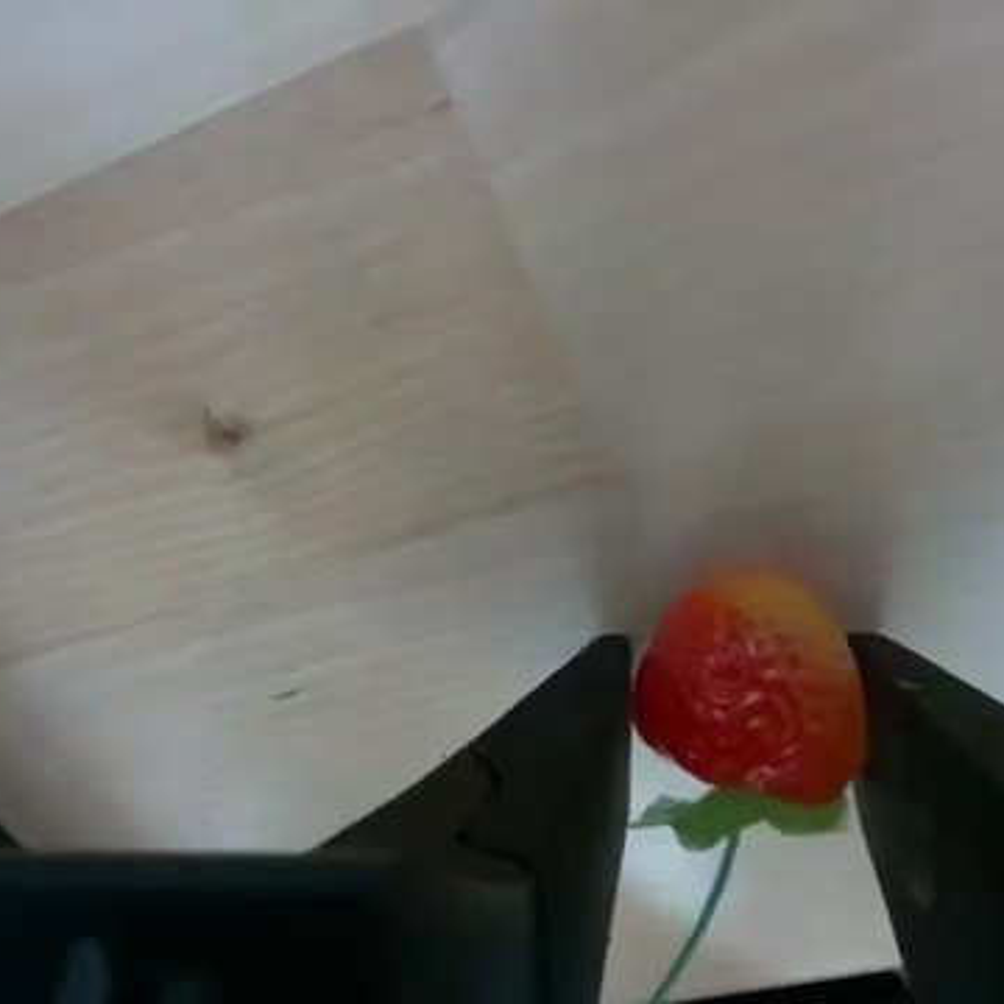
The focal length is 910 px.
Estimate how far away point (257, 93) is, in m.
0.08
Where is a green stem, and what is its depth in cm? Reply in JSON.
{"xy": [720, 885], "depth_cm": 13.2}
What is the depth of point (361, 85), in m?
0.08
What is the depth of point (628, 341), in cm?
9.1
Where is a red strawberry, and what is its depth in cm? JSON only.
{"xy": [751, 684], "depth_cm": 9.1}
